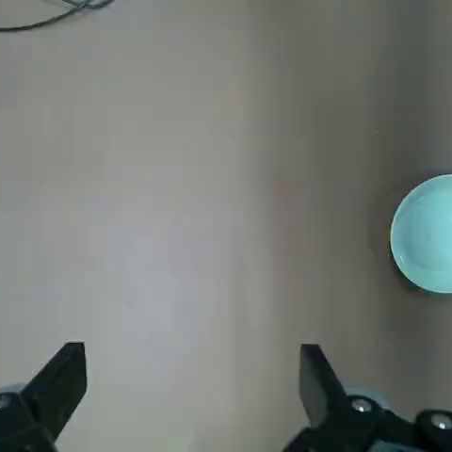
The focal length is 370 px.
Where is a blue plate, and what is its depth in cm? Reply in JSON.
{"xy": [450, 228], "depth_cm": 54.7}
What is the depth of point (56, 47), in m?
0.588
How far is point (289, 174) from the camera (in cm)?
59.8
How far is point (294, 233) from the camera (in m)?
0.609
